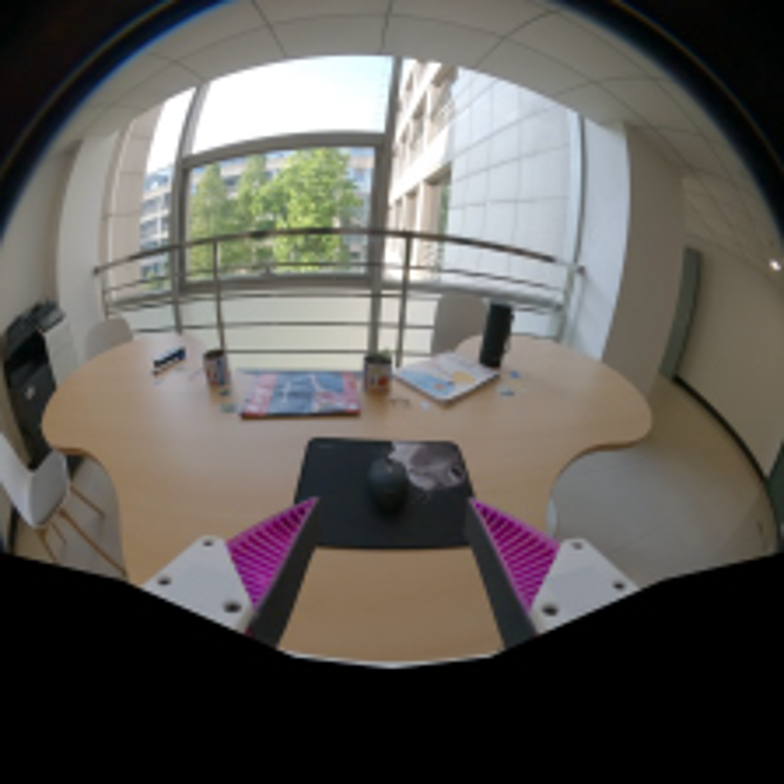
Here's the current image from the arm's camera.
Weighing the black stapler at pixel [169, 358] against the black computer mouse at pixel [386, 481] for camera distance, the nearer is the black computer mouse.
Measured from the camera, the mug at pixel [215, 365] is 70 centimetres away.
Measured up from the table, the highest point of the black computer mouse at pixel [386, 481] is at 4 centimetres.
